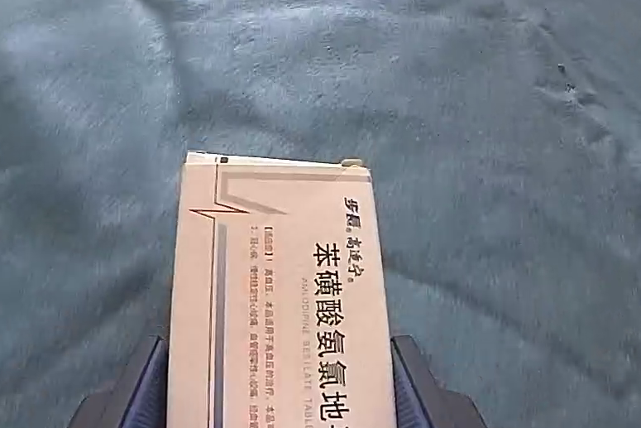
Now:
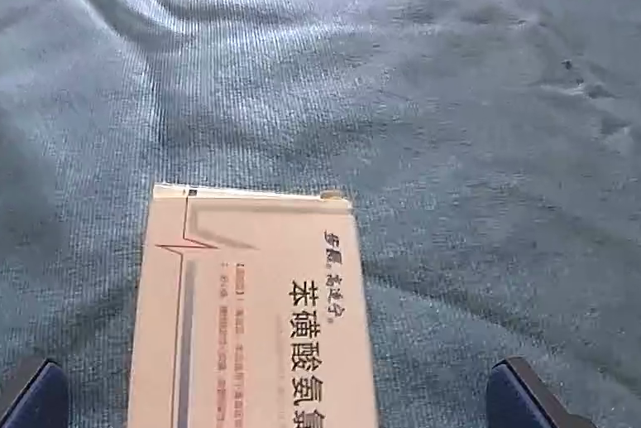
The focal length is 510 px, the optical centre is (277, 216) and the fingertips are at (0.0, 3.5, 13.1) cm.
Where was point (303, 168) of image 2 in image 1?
[316, 154]
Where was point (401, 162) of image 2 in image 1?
[406, 156]
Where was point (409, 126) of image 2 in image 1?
[415, 119]
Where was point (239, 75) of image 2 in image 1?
[255, 53]
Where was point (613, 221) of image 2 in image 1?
[589, 226]
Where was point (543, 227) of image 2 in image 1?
[528, 227]
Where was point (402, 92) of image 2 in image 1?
[409, 84]
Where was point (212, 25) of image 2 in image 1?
out of view
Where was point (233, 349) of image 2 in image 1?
[264, 306]
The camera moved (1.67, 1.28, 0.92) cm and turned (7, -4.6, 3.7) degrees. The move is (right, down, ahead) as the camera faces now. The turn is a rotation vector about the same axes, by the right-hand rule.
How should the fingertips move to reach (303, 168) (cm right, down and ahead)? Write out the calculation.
Match in image 1: (316, 154)
Lens distortion: small
Corrected for the turn = (316, 154) rotated by (-7, 4.6, -3.7) degrees = (355, 213)
Shift in x = 355 - 303 = 52 px
Pixels from centre = 355 - 277 = 78 px
Depth = (focal length · move right - pixels from centre · move ahead) / shift = (510 · 1.67 - 78 · 0.92) / 52 = (851.7 - 71.76) / 52 = 779.94 / 52 = 15.0 cm
Right of the camera = (x - centre x) · depth / focal length = (303 - 277) · 15.0 / 510 = 0.8 cm
Down from the camera = (y - centre y) · depth / focal length = (168 - 216) · 15.0 / 510 = -1.4 cm
From the fingertips = (right, down, depth) - fingertips = (0.8, -1.4, 15.0) - (0.0, 3.5, 13.1) = (0.8, -4.9, 1.9) cm
Between the fingers? no
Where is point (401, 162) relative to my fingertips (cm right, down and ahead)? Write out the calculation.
Match in image 1: (406, 156)
Lens distortion: small
Corrected for the turn = (406, 156) rotated by (-7, 4.6, -3.7) degrees = (447, 208)
Shift in x = 447 - 401 = 46 px
Pixels from centre = 447 - 277 = 170 px
Depth = (focal length · move right - pixels from centre · move ahead) / shift = (510 · 1.67 - 170 · 0.92) / 46 = (851.7 - 156.4) / 46 = 695.3 / 46 = 15.1 cm
Right of the camera = (x - centre x) · depth / focal length = (401 - 277) · 15.1 / 510 = 3.7 cm
Down from the camera = (y - centre y) · depth / focal length = (162 - 216) · 15.1 / 510 = -1.6 cm
From the fingertips = (right, down, depth) - fingertips = (3.7, -1.6, 15.1) - (0.0, 3.5, 13.1) = (3.7, -5.1, 2.0) cm
Between the fingers? no
